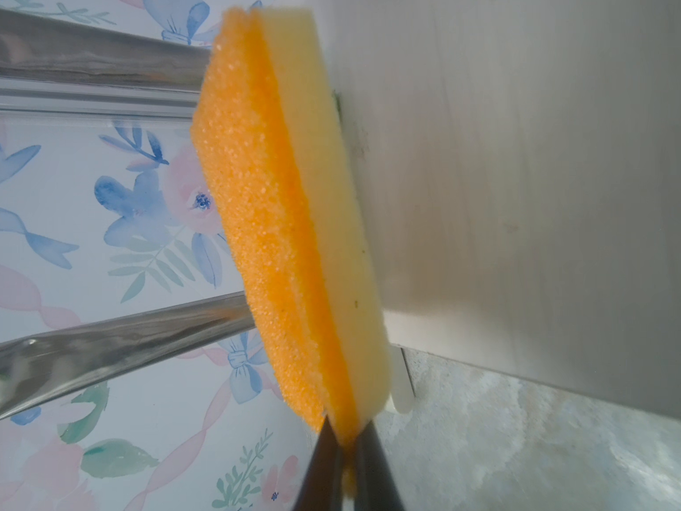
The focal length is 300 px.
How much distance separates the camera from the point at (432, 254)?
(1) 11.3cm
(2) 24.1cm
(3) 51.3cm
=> 1
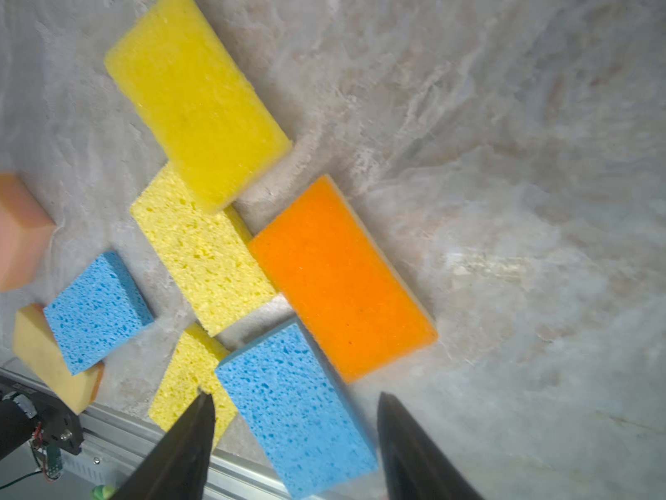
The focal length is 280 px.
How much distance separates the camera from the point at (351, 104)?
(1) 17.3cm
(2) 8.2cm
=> 1
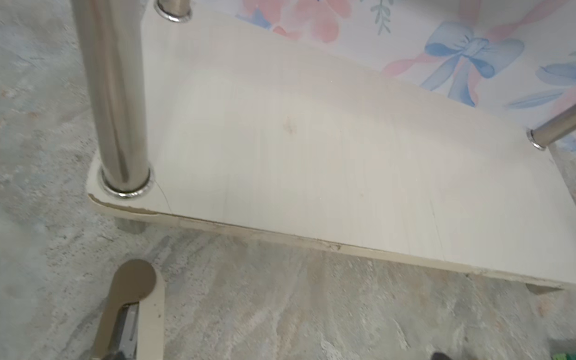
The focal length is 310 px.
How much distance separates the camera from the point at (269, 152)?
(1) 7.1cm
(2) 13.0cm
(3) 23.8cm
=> 3
